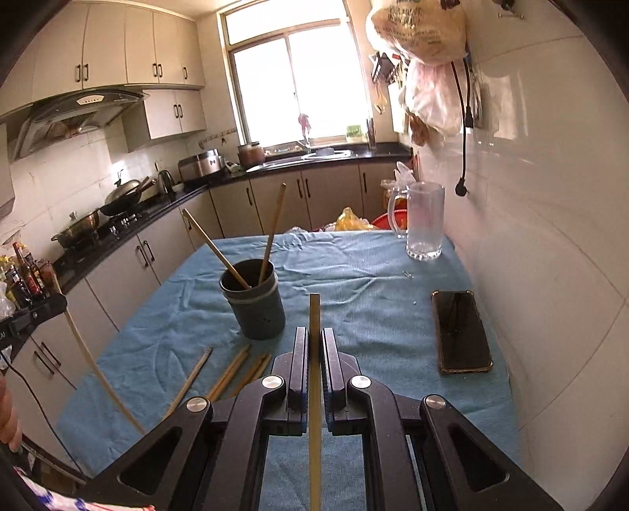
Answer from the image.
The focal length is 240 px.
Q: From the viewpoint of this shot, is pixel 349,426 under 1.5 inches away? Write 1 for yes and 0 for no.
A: 0
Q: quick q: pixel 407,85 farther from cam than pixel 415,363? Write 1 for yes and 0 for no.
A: 1
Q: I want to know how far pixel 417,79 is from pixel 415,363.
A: around 28.1 inches
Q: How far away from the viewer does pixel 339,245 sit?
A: around 22.9 inches
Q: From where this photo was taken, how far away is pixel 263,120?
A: around 73.6 inches
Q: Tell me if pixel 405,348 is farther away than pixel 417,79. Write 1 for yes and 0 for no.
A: 0
